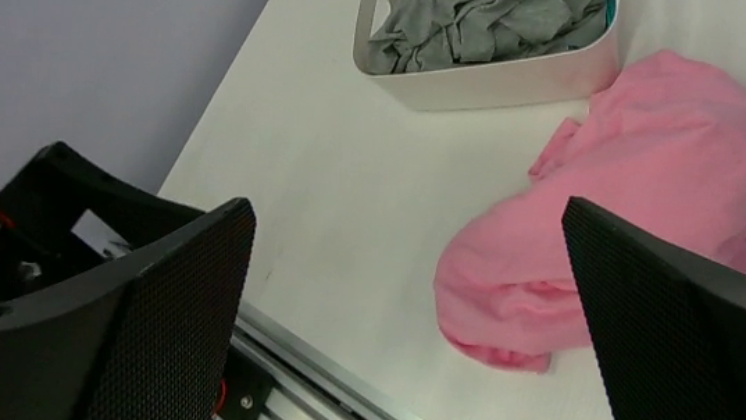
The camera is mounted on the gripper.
left or right for the pink fabric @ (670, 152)
Answer:
right
Give me the range from the camera to the pink fabric. Answer in cm. A rough figure will do. Digits only.
Answer:
44
